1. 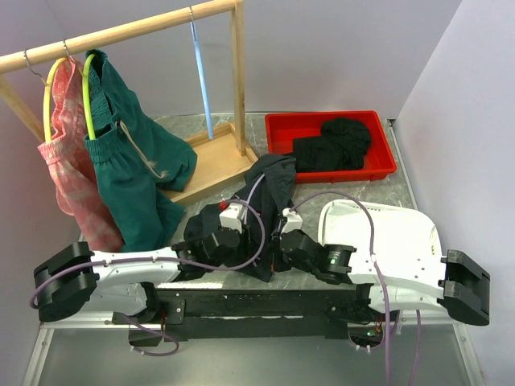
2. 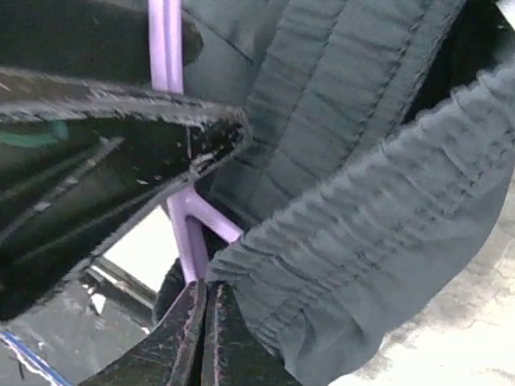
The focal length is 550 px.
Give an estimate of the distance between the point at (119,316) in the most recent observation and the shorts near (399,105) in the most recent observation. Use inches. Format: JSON {"value_in": 7.4}
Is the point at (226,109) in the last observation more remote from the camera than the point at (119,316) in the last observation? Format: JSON {"value": false}
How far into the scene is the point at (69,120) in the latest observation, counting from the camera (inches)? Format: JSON {"value_in": 4.5}
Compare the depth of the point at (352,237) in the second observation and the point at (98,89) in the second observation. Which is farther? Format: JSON {"value": "point at (352,237) in the second observation"}
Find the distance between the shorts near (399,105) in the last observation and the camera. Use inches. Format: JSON {"value_in": 5.8}
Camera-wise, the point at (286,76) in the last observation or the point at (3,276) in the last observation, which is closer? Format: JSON {"value": "point at (3,276) in the last observation"}
